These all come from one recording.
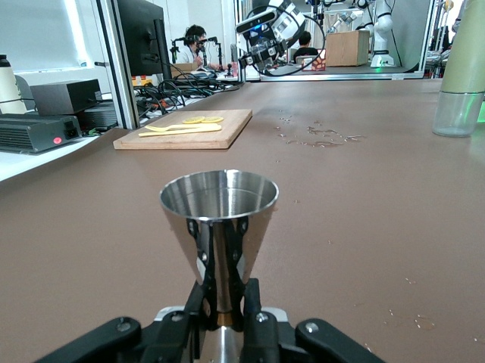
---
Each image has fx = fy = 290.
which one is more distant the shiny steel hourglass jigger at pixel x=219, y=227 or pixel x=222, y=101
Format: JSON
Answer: {"estimate": "pixel x=222, y=101"}
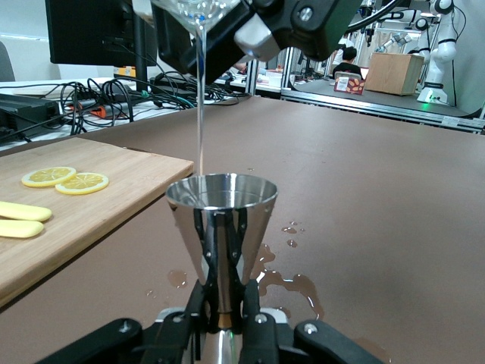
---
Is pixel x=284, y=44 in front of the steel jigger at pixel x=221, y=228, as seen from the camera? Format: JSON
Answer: {"estimate": false}
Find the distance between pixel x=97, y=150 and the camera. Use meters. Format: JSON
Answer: {"estimate_m": 0.475}
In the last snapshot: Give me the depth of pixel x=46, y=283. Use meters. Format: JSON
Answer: {"estimate_m": 0.237}
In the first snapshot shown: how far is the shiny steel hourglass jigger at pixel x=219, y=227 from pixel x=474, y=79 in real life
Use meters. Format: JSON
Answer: {"estimate_m": 0.637}
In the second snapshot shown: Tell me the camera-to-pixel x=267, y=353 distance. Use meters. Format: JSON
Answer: {"estimate_m": 0.090}
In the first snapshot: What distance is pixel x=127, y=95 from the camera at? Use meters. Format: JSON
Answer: {"estimate_m": 0.685}
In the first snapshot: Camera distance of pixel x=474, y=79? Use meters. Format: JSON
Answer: {"estimate_m": 0.528}
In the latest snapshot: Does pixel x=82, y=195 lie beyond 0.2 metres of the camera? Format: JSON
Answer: {"estimate": true}
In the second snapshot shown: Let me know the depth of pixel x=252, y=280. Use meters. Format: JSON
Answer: {"estimate_m": 0.161}
